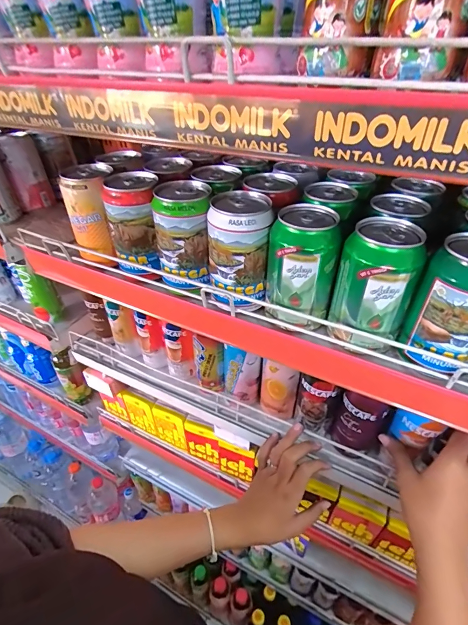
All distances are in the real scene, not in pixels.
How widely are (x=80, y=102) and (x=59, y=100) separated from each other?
4.1 cm

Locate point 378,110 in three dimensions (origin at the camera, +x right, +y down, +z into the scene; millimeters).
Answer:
(85, -118, 202)

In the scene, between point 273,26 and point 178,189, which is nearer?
point 273,26

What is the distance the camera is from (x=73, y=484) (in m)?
1.167

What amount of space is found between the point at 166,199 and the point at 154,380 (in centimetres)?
31.4

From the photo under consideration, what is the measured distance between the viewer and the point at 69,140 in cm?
60.3

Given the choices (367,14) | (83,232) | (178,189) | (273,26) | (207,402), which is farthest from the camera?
(207,402)

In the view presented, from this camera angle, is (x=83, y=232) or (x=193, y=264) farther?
(x=83, y=232)

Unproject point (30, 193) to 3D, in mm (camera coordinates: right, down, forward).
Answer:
(-339, -198, 572)

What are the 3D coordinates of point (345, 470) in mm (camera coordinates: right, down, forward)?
(144, 204, 444)

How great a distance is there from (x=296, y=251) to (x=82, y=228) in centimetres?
27.0

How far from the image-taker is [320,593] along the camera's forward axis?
0.798 m

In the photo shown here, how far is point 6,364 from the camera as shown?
0.895 meters

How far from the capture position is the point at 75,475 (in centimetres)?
116.4

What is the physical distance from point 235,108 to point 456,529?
0.406 meters

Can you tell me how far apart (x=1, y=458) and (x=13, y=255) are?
4.327ft

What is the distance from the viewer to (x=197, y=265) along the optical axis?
1.220ft

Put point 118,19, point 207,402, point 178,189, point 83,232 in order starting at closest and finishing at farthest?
point 118,19, point 178,189, point 83,232, point 207,402

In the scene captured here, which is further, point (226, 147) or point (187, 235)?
point (187, 235)

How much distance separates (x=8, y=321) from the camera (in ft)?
2.333

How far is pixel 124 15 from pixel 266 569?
1118 mm

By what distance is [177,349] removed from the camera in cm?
51.5

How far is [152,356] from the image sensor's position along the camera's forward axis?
1.850 feet
